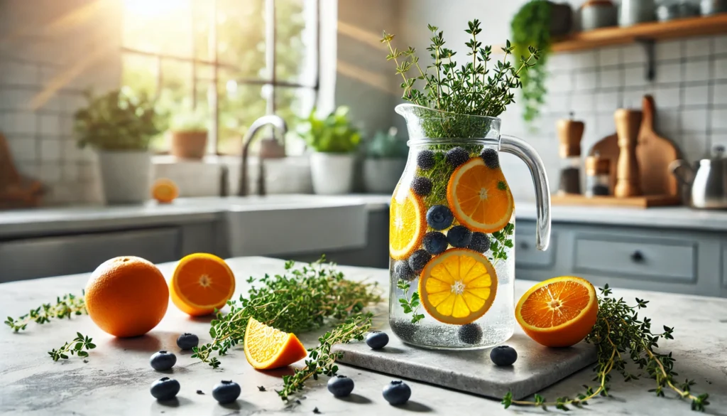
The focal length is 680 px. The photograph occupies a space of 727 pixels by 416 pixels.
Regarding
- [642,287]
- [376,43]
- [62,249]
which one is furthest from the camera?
[376,43]

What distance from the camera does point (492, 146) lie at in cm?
76

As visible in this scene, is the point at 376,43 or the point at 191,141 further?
the point at 376,43

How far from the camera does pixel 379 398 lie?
62cm

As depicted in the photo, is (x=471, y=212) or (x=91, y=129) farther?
(x=91, y=129)

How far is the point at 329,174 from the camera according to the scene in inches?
149

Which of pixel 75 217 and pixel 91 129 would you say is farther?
pixel 91 129

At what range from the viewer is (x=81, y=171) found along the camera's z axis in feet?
9.28

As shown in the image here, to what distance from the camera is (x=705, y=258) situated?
2400mm

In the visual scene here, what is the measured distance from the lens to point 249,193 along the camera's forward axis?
11.7ft

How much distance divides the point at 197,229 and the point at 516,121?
6.38ft

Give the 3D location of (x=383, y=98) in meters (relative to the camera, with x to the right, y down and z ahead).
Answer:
(0.12, -0.69, 4.24)

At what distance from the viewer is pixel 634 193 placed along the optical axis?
3.00 meters

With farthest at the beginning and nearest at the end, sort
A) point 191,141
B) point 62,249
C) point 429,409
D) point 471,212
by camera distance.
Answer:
1. point 191,141
2. point 62,249
3. point 471,212
4. point 429,409

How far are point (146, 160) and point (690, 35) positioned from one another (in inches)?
96.7

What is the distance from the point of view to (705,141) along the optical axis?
121 inches

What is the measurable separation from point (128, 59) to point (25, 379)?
2.92 metres

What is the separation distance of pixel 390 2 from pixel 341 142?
1.08 meters

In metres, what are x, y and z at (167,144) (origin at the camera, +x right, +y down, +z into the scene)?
(-1.00, -0.33, 3.45)

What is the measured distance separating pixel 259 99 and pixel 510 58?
1.52m

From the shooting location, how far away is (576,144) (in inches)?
127

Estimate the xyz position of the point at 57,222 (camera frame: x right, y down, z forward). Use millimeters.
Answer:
(-924, 45, 2041)

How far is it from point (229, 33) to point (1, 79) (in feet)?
6.01
